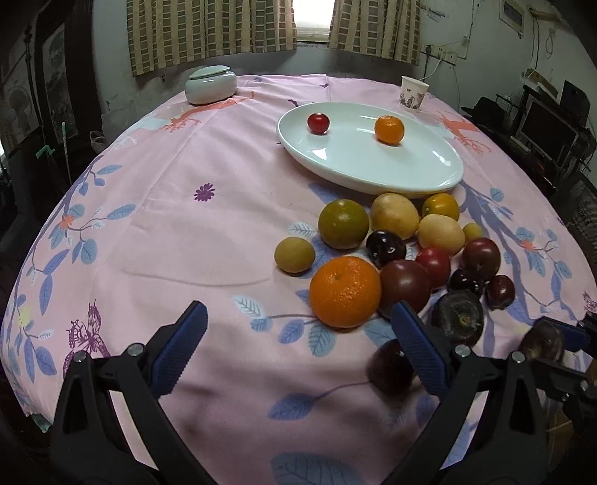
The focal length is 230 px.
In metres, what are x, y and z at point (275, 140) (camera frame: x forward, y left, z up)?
(0.308, 0.033, 0.138)

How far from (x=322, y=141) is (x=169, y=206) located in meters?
0.212

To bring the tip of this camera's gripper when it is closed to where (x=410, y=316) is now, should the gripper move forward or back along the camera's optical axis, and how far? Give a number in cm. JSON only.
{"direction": "back", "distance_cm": 3.9}

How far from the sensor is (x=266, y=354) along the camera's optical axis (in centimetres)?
12.6

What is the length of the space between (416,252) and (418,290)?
6.4 centimetres

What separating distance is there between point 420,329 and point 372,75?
4.323ft

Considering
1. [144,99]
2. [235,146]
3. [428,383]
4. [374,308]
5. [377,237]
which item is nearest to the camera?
[428,383]

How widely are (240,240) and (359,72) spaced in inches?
48.33

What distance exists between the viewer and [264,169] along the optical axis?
258 millimetres

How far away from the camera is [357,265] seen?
0.133 meters

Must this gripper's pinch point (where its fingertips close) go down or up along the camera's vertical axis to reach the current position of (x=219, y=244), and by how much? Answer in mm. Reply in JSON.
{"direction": "up", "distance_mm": 29}

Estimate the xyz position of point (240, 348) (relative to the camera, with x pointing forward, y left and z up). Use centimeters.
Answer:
(12.8, 3.6, -7.0)

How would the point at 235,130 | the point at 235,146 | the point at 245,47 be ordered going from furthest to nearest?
1. the point at 245,47
2. the point at 235,130
3. the point at 235,146

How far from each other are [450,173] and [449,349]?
0.257m

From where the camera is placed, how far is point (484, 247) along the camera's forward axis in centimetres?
14.6

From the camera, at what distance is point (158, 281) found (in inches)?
6.14

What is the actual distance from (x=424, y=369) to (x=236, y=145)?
32.3cm

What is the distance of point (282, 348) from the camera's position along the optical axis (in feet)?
0.426

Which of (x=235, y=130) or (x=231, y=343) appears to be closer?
(x=231, y=343)

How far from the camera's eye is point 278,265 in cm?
16.3

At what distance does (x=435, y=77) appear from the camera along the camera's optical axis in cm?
90.4

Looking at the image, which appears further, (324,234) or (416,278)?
(324,234)

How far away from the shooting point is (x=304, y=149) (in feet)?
0.910

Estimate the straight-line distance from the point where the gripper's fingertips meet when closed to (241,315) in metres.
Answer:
0.044

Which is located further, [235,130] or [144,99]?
[144,99]

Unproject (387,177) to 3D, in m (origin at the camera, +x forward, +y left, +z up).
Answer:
(0.247, -0.103, 0.069)

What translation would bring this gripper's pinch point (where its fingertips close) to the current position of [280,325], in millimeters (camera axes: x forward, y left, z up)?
(10, 12, -23)
